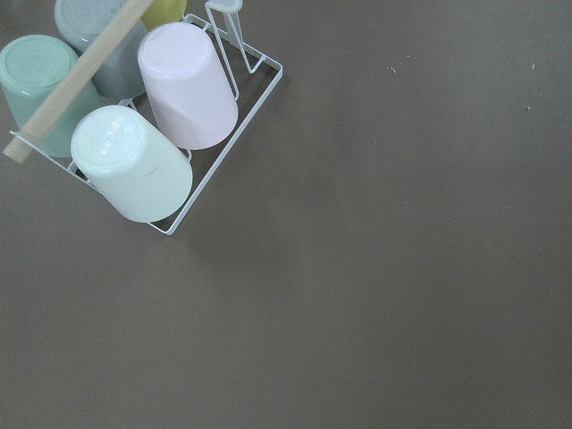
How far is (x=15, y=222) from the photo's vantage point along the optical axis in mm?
444

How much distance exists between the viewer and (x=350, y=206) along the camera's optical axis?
0.449 meters

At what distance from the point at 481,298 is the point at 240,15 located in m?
0.419

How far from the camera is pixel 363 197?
1.479ft

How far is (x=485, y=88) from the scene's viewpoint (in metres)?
0.479

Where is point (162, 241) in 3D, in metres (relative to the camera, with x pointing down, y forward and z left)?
(0.026, 0.440, 0.131)

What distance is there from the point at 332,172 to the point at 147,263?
8.67 inches

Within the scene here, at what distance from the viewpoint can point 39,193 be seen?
17.76 inches

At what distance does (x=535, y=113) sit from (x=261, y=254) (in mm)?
349

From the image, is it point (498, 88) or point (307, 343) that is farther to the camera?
point (498, 88)

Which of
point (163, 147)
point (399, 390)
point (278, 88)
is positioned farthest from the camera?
point (278, 88)

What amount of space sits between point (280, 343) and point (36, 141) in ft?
0.914

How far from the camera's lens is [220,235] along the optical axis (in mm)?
442

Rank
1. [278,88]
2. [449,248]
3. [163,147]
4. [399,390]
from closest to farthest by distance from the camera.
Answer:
[163,147] → [399,390] → [449,248] → [278,88]

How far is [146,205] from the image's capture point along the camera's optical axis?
337mm

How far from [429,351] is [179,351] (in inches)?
9.89

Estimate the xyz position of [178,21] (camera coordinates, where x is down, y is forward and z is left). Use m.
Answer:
(-0.195, 0.413, 0.107)

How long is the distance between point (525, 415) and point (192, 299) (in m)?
0.349

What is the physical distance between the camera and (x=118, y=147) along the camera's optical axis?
293 millimetres

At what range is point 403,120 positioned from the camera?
470 millimetres

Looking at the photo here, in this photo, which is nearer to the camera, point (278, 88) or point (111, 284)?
point (111, 284)

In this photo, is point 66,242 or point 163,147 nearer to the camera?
point 163,147

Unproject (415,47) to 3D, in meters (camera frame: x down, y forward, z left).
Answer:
(-0.199, 0.490, -0.152)
